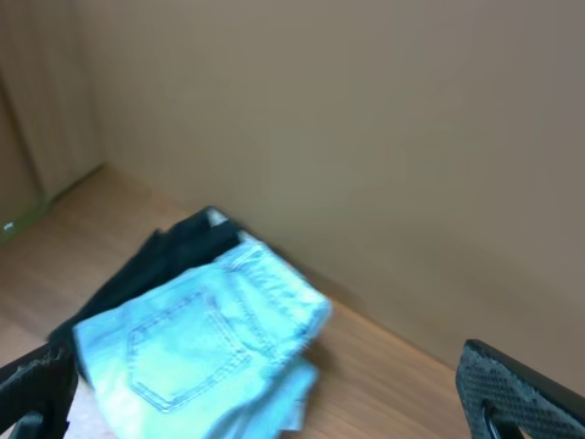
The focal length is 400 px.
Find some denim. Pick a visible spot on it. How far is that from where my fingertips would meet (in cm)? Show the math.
Where the fingertips would meet: at (265, 360), depth ≈ 9.5 cm
Denim: at (189, 353), depth ≈ 45.5 cm
Forward = object depth - fingertip depth = 45.5 - 9.5 = 36.0 cm
Right of the fingertips ≈ -9.2 cm
Down from the fingertips ≈ 11.9 cm
Total distance = √(forward² + right² + down²) = √(36.0² + (-9.2)² + 11.9²) = 39.0 cm
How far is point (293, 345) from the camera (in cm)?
41.5
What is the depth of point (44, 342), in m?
0.50
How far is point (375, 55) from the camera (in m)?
0.32
